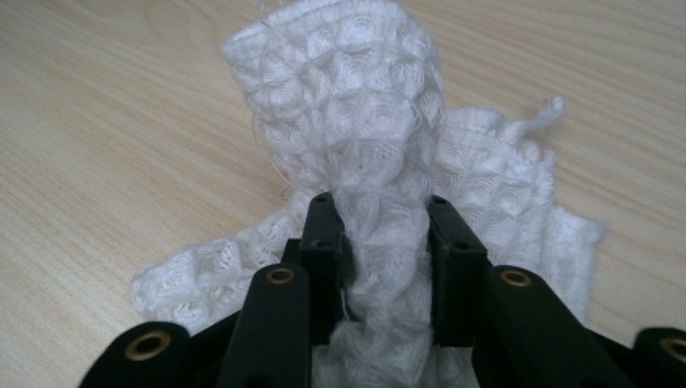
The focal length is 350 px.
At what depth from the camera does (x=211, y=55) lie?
0.15m

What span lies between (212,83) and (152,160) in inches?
1.64

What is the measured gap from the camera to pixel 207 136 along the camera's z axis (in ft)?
0.45

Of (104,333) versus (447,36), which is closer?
(104,333)

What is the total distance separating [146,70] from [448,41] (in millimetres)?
135

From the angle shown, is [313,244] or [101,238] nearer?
[313,244]

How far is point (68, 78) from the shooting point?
148 mm

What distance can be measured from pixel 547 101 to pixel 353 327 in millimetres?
130

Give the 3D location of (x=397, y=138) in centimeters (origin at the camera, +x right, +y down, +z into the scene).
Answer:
(1.1, -1.1, 6.8)

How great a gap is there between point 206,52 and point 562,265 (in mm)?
159

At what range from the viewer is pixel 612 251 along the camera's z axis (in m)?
0.12

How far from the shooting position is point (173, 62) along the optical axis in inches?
6.03

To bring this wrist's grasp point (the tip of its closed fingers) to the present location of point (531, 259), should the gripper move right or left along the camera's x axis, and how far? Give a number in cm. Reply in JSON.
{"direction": "right", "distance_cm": 4.2}

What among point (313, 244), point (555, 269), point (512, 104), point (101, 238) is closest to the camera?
point (313, 244)

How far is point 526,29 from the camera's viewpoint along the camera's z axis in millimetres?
166

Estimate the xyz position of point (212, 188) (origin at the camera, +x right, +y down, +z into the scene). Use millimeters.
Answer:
(-47, -2, 129)

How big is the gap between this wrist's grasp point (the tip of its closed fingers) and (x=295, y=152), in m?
0.04

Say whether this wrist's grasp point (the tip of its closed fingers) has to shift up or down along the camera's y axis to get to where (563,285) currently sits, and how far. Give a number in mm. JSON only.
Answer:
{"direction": "down", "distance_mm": 19}

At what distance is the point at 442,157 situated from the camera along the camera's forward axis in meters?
0.10

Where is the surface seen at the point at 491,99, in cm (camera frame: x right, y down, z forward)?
(6.3, -4.0, 14.8)

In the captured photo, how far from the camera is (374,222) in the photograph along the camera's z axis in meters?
0.07

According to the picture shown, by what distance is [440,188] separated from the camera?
101 mm

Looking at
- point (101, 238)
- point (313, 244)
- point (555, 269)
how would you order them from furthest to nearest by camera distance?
point (101, 238) > point (555, 269) > point (313, 244)

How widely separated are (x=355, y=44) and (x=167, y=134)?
95mm

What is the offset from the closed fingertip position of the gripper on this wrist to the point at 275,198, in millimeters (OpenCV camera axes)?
(-33, -5, 15)

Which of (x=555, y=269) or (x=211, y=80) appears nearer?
(x=555, y=269)
